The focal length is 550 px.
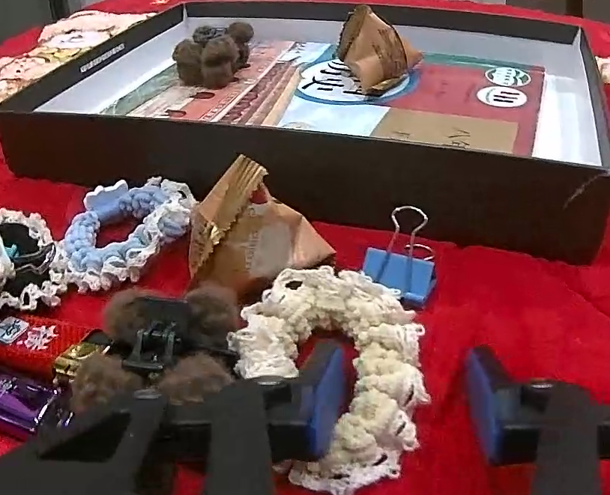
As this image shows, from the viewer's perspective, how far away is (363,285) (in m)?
0.18

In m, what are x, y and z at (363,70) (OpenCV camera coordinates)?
(0.033, -0.104, 0.316)

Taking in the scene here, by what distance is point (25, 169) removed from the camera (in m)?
0.30

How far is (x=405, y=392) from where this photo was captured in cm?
15.1

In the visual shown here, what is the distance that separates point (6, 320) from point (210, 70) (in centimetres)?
21.9

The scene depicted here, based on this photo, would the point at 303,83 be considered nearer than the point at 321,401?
No

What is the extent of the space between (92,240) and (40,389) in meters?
0.08

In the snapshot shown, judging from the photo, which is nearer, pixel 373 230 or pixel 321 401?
pixel 321 401

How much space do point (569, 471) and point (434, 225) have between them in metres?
0.16

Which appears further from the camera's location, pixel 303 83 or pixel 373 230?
pixel 303 83

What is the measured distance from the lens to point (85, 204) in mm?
246

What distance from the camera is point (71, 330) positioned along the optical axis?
0.18 metres

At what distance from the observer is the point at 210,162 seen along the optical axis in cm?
23.8

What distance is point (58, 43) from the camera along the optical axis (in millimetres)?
529

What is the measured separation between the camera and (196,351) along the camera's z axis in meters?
0.14

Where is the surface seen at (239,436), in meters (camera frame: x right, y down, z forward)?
(-0.010, 0.028, 0.080)

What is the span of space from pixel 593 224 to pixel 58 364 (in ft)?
0.64

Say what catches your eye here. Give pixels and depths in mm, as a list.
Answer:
- cream scrunchie (366, 339): 168 mm
- black box (291, 167): 224 mm
- blue binder clip (403, 268): 196 mm
